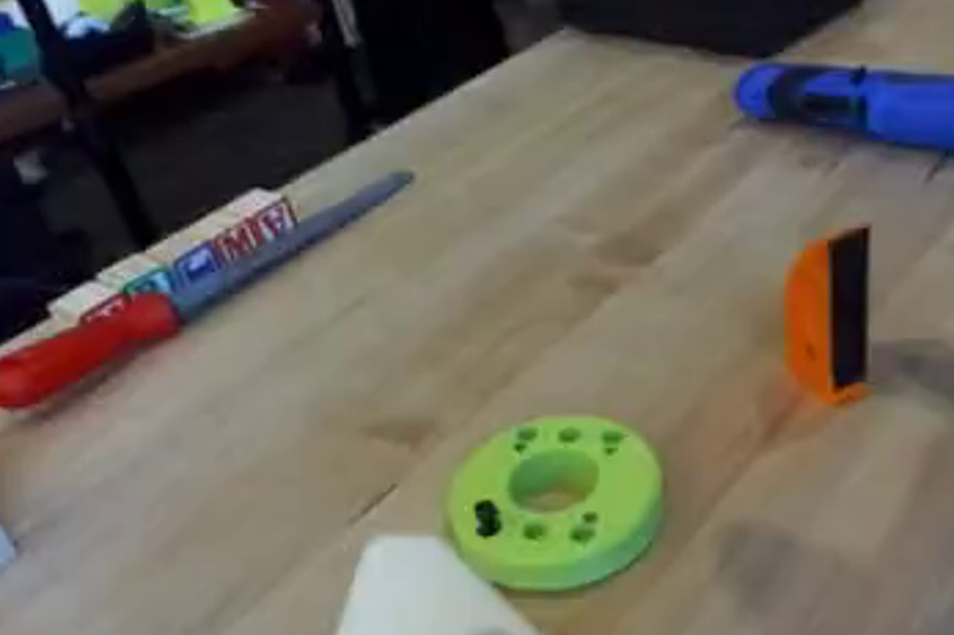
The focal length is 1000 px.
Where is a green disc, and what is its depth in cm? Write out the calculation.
Pixel: (553, 493)
Edges: (446, 503), (658, 503)
Apparent span = 658 - 446 = 212 px
Physical span ~ 8.7 cm
Depth = focal length * physical span / apparent span = 1000 * 8.7 / 212 = 41.0 cm
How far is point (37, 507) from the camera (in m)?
0.476
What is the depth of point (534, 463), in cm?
42.5
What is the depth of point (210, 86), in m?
3.537
